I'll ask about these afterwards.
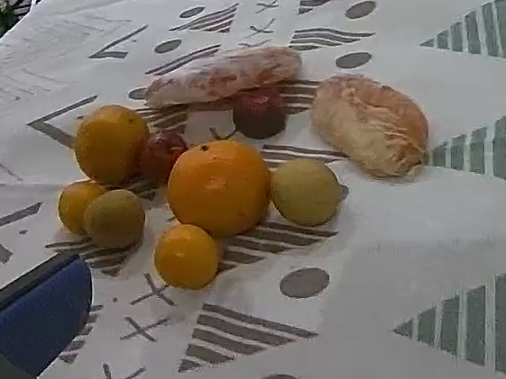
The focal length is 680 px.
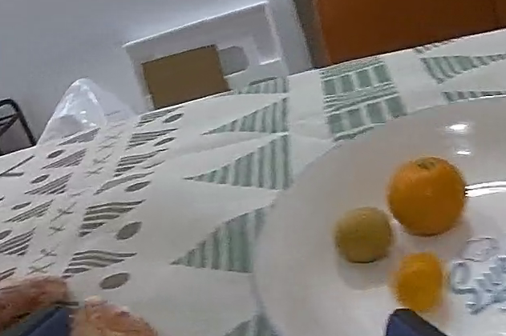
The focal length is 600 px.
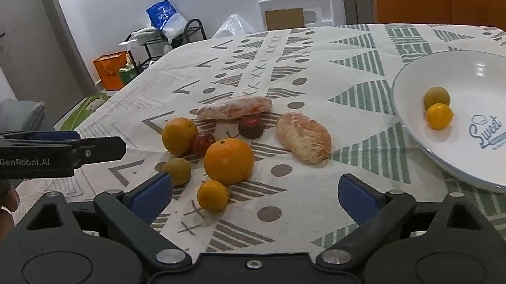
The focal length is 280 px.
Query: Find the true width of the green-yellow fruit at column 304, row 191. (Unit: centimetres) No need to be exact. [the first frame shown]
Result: 3
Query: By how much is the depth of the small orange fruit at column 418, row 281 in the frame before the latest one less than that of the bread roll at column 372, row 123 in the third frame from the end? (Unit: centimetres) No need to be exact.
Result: 5
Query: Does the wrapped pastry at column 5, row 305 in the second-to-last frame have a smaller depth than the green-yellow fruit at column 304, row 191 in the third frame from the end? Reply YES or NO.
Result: NO
